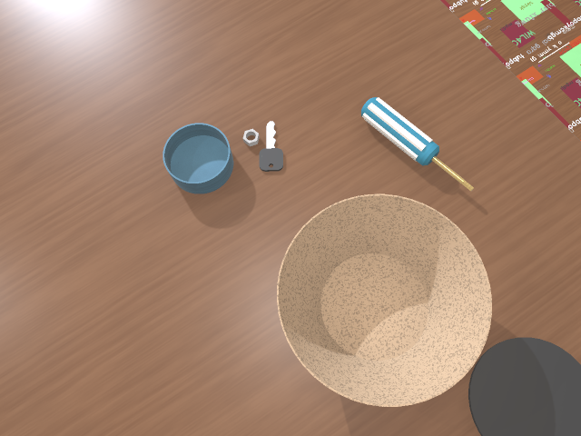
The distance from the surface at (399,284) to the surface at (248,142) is 18 cm.
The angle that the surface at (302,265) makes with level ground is 58°.
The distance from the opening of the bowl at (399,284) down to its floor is 5 cm.
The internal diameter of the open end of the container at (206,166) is 5 cm.
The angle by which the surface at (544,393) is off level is 0°.
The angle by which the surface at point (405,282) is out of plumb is 90°.
